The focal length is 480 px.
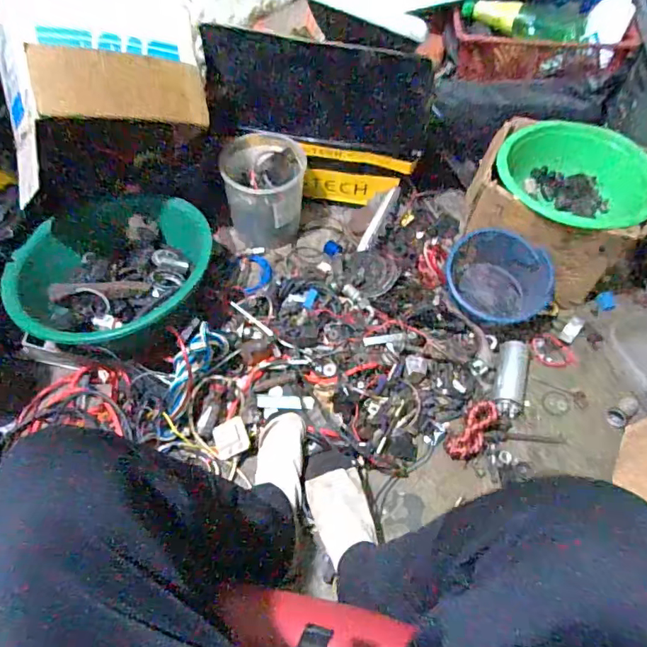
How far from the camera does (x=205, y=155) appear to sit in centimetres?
98.9

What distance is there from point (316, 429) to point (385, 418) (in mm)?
124

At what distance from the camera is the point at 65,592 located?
13.98 inches

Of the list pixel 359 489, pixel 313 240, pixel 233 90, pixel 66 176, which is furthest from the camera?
pixel 313 240

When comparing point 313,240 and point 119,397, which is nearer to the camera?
point 119,397

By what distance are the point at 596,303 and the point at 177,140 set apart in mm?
890

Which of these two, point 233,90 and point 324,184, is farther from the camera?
point 324,184

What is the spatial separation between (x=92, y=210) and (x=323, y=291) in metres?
0.457

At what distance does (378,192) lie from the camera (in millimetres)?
1099

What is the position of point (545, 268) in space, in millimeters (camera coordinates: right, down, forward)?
(409, -97, 936)

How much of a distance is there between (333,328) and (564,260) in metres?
0.452

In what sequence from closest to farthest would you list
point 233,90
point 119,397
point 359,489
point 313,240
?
point 359,489, point 119,397, point 233,90, point 313,240

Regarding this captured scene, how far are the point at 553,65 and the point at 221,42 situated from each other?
2.109 feet

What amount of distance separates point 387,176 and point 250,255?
34.1 cm

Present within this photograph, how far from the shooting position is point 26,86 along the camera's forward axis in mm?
694

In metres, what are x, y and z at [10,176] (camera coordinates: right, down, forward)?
(-0.585, -0.271, 0.898)

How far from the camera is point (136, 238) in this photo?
0.925m

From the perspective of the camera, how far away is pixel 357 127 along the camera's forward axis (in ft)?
3.374

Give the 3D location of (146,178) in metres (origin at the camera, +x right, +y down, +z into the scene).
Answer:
(-0.341, -0.276, 0.942)

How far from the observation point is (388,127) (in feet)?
3.347

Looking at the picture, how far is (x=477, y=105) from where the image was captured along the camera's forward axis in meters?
1.077

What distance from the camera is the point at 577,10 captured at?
0.982m
